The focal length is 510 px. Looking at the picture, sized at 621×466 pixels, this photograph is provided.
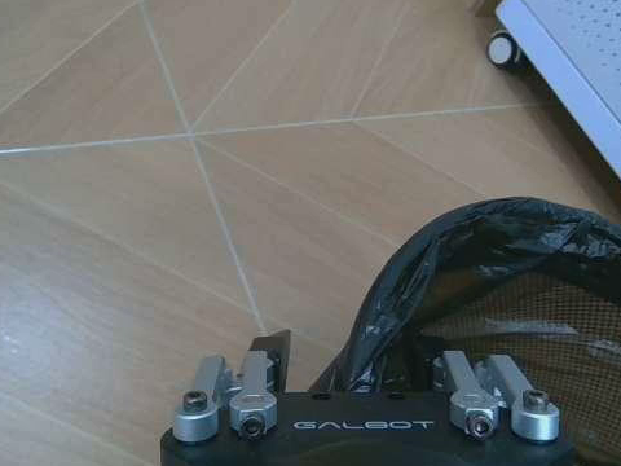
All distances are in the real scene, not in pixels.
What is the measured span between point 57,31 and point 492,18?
0.669m

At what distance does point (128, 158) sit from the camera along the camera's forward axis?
0.486 metres

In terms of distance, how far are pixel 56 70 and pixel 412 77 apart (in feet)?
1.456

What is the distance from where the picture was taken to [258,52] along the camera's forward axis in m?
0.622

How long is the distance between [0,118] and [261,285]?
0.280m

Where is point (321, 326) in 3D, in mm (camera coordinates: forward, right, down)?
(467, 10, 86)

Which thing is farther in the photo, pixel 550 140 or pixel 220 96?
pixel 550 140

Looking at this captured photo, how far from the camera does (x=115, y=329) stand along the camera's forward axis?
0.404 m

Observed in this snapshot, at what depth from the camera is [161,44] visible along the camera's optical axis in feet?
1.882

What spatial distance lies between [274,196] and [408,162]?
187 mm

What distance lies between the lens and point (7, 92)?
47.7 centimetres

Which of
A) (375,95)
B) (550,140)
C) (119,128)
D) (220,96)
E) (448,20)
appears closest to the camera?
(119,128)

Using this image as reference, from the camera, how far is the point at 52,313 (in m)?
0.394

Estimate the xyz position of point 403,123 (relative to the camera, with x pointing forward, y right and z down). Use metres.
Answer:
(0.649, 0.119, -0.140)

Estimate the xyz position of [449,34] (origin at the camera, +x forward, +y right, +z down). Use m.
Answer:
(0.792, 0.219, -0.313)

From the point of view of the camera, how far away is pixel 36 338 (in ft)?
1.251

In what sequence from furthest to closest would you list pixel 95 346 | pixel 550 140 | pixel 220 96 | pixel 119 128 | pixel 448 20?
pixel 448 20, pixel 550 140, pixel 220 96, pixel 119 128, pixel 95 346

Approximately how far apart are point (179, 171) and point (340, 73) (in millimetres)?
272

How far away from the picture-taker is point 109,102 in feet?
1.674

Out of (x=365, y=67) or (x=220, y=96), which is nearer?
(x=220, y=96)

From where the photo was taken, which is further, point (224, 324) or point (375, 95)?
point (375, 95)

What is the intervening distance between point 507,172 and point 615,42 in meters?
0.203

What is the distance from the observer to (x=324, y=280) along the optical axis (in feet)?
1.617
